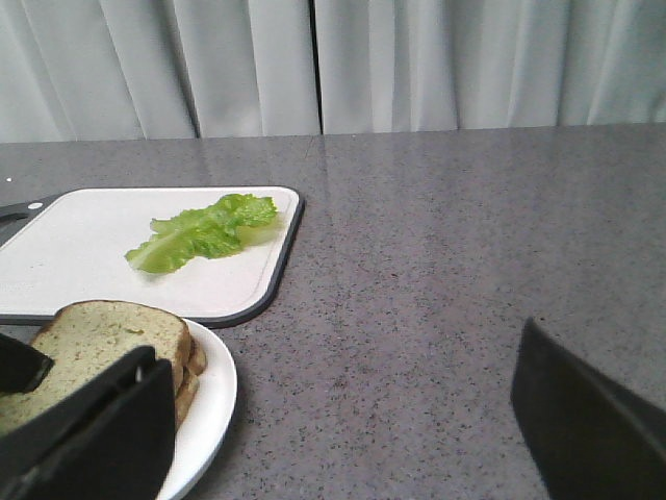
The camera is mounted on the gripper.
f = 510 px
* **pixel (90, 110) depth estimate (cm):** 79.8
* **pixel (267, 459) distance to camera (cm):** 31.5
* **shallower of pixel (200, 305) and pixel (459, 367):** pixel (459, 367)
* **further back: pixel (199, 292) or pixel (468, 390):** pixel (199, 292)
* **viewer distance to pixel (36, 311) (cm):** 44.6
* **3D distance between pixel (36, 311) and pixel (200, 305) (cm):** 14.2
